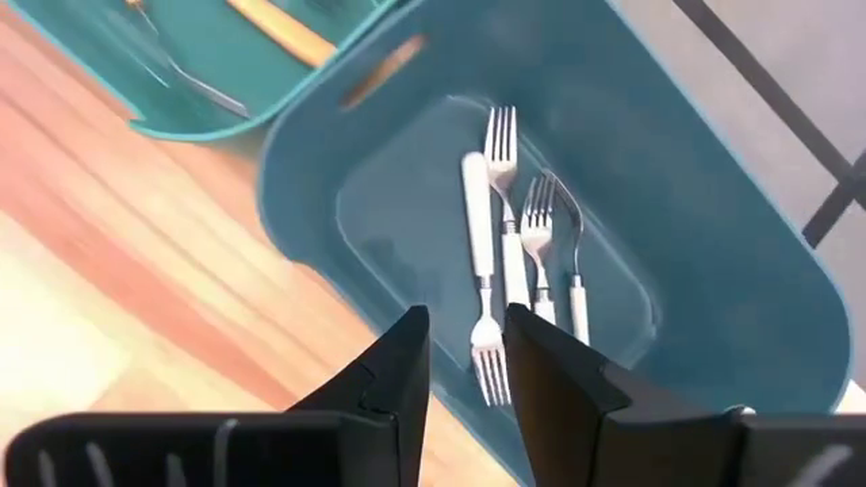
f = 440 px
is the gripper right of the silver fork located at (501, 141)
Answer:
No
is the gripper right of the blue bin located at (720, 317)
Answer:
No
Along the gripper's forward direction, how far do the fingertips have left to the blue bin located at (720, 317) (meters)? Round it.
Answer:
0.14 m
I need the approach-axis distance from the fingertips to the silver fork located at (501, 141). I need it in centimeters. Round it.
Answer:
21 cm
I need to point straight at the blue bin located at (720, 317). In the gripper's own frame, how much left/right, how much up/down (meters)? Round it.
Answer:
Right 0.17 m and down 0.08 m
